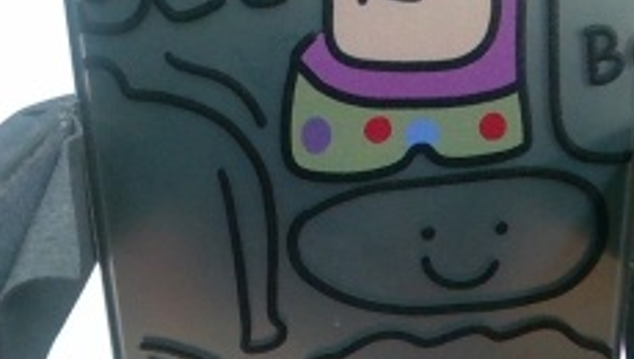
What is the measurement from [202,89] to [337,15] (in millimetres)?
19

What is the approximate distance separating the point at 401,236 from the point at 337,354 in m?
0.019

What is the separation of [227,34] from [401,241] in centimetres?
3.4

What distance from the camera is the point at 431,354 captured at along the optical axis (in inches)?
3.31

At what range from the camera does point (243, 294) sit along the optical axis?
0.264 ft

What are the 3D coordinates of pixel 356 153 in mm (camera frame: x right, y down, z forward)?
(5, -3, 76)

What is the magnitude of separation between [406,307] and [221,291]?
2.5 centimetres

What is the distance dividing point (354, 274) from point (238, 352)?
0.77 inches

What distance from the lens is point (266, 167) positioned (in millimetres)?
76

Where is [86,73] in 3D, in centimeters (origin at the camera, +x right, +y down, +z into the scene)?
(-2.8, -1.3, 7.3)

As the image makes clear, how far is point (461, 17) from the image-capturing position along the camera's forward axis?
7.2 centimetres

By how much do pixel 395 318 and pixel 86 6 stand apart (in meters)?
0.056

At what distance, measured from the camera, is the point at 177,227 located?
0.078 m

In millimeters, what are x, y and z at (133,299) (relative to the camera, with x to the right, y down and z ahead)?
(-25, 16, 82)

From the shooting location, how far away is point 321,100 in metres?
0.074

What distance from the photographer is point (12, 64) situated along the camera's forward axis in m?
0.233

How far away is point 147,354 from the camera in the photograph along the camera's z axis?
3.30 inches

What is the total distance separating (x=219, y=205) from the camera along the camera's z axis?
77 mm
